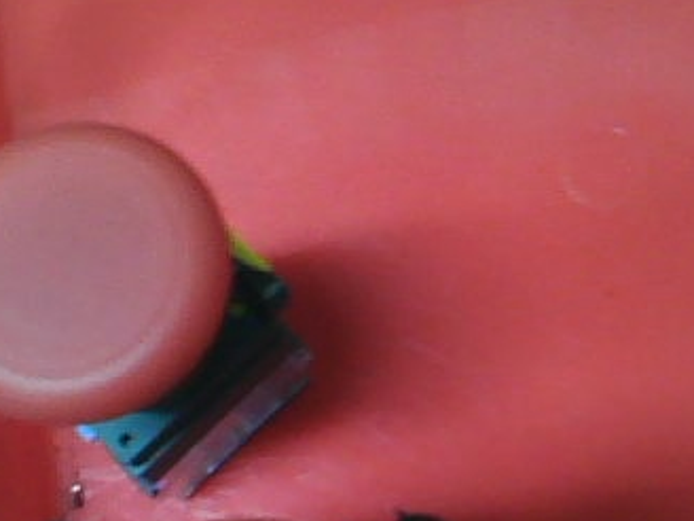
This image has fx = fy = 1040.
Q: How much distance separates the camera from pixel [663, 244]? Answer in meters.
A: 0.200 m.
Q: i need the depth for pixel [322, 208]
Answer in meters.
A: 0.207 m.
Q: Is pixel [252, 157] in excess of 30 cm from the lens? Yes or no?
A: No.
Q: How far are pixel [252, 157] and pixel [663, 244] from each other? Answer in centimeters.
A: 7.9 cm.
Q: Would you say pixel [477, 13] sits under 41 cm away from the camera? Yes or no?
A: Yes.
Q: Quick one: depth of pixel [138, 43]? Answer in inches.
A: 8.7 in.
